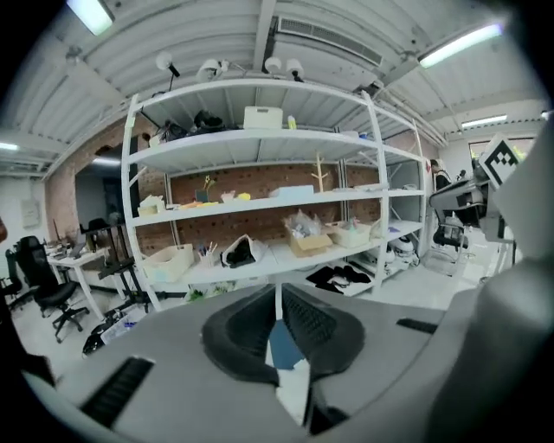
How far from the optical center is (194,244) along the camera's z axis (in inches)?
50.03

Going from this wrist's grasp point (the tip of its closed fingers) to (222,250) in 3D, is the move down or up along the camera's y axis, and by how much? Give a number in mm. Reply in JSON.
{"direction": "down", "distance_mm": 227}

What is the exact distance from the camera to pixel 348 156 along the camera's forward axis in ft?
3.983

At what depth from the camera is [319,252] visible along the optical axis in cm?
88.4

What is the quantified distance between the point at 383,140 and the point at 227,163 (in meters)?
2.277

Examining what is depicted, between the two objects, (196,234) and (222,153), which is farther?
(196,234)

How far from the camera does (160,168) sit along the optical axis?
84.6cm

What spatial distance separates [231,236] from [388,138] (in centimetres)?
259.5

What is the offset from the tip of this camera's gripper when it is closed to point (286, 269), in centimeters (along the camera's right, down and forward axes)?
(5.3, 26.2, 70.4)

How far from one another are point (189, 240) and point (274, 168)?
4.007 ft

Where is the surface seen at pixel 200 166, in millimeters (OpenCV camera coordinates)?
(-733, -520, 1086)

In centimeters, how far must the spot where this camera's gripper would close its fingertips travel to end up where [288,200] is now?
68.3

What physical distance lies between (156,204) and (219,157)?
0.599m

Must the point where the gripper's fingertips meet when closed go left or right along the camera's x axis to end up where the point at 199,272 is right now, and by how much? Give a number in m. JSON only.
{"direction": "left", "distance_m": 0.525}

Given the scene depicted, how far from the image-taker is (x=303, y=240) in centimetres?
81.3

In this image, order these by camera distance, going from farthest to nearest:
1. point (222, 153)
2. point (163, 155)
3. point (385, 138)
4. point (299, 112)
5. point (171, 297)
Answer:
point (385, 138), point (171, 297), point (299, 112), point (222, 153), point (163, 155)

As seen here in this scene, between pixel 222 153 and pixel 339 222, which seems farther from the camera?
pixel 339 222

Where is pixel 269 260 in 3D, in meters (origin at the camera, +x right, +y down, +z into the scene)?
(-0.055, 0.277, 0.899)

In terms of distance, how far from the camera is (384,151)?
929 mm

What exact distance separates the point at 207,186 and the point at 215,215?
1.003 ft

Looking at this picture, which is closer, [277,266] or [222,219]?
[277,266]

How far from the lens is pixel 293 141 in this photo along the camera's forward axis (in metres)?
0.832

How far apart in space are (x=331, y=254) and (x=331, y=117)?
136.3cm

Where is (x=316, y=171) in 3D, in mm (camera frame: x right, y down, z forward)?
(459, -582, 1452)

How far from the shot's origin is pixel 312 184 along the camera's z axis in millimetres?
1464

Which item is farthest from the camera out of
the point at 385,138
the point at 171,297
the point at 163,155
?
the point at 385,138

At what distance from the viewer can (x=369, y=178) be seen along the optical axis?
1.624 meters
